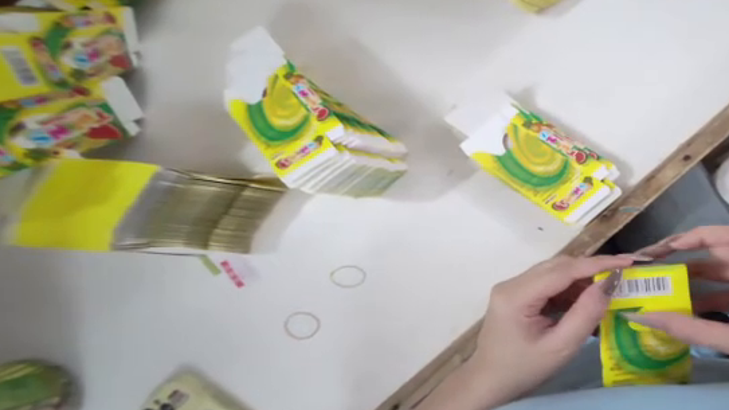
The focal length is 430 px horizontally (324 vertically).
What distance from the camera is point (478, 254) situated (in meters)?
0.393

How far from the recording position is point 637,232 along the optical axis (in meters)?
0.333

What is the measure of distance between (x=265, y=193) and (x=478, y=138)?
210 mm

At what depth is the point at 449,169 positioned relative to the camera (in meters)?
0.411

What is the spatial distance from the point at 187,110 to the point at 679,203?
504 mm

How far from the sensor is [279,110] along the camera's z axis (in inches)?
15.89

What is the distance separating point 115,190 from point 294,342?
9.24 inches

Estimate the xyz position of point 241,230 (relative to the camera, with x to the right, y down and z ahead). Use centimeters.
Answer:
(-10.2, 3.1, 48.3)

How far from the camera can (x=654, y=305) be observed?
20.6 cm

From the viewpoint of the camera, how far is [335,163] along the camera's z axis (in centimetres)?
36.8

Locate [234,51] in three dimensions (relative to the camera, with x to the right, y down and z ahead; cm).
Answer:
(-10.0, -17.3, 44.2)

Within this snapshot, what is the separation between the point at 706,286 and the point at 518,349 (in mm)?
133

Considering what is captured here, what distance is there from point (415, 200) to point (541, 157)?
0.134 m

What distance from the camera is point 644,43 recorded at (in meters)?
0.317

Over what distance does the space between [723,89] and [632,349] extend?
298 millimetres

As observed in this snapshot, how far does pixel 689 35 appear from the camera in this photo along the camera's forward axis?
11.69 inches

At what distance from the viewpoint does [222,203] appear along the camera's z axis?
18.45 inches

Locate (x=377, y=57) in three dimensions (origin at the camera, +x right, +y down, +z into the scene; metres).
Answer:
(0.014, -0.188, 0.443)
